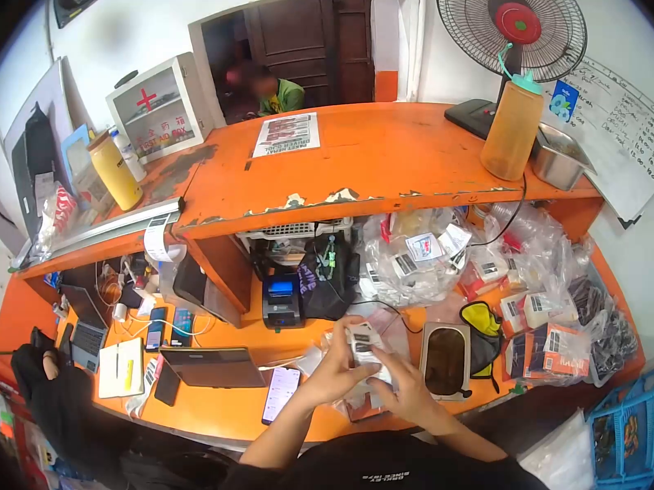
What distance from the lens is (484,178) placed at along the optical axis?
1.373ft

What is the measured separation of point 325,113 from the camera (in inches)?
24.88

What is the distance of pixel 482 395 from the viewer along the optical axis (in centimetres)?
45.3

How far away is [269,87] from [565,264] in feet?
7.836

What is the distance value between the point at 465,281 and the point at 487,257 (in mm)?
98

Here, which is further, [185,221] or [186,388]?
[186,388]

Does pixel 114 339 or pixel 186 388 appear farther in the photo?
pixel 114 339

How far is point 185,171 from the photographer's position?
0.528 m

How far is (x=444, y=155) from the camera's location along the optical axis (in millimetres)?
463

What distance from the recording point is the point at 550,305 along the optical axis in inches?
18.50

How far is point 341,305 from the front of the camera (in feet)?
2.136

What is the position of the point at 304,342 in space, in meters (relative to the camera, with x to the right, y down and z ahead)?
(-0.062, 0.265, 0.653)

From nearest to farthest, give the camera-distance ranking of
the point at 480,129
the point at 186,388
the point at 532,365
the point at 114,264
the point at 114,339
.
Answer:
the point at 532,365 < the point at 480,129 < the point at 186,388 < the point at 114,339 < the point at 114,264

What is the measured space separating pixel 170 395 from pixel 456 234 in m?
0.875

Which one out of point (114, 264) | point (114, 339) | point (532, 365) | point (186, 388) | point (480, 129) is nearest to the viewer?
point (532, 365)

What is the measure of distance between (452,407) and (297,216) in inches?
21.30

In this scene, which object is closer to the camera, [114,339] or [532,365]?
[532,365]

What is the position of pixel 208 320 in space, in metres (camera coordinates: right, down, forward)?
(-0.375, 0.233, 0.705)

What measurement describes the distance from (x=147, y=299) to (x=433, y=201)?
40.30 inches

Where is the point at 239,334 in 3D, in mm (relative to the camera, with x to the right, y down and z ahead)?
(-266, 266, 697)

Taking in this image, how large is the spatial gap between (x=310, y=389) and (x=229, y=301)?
44.2 cm

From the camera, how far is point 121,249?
1.386ft

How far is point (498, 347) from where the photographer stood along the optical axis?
0.518 meters
